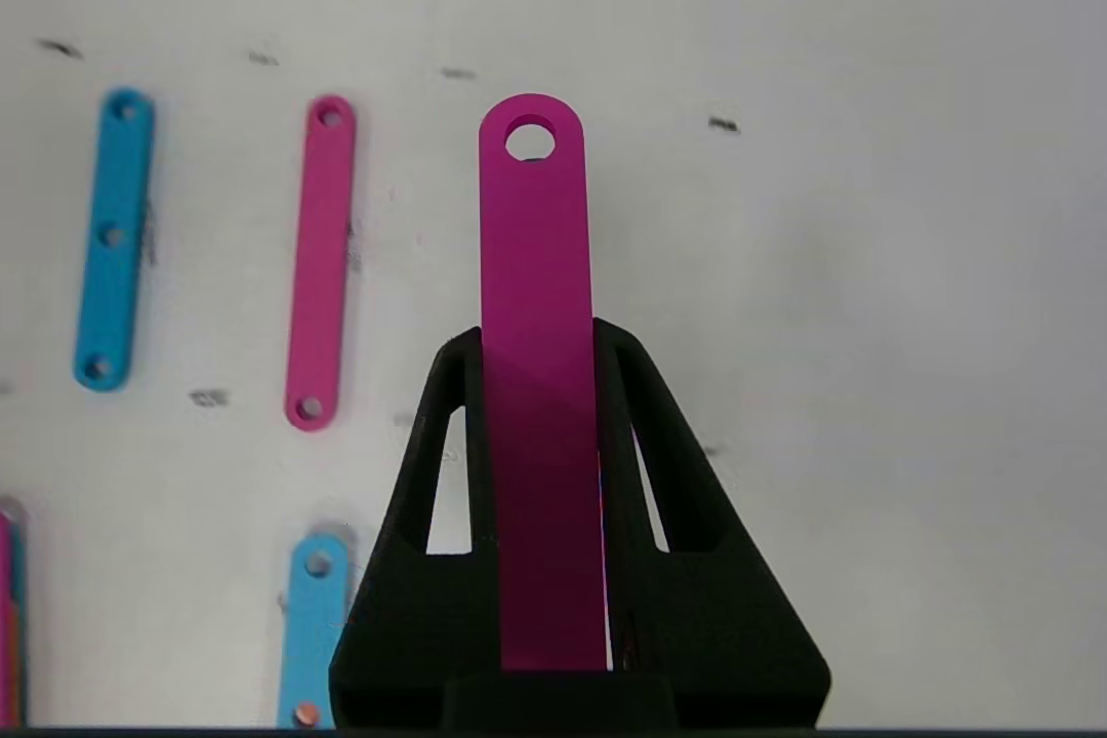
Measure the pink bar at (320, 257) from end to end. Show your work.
Actual size: about 12.8 cm
Edges: (309, 431), (332, 96)
Size in the image = sqrt((332 - 309)^2 + (431 - 96)^2) = 336 px
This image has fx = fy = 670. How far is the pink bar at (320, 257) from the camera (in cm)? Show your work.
Distance = focal length * actual size / size in the image = 670 * 12.8 / 336 = 25.5 cm
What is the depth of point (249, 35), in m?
0.267
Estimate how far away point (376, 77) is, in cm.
26.4
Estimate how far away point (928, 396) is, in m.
0.245
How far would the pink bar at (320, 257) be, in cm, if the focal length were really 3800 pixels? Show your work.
Distance = focal length * actual size / size in the image = 3800 * 12.8 / 336 = 144.8 cm
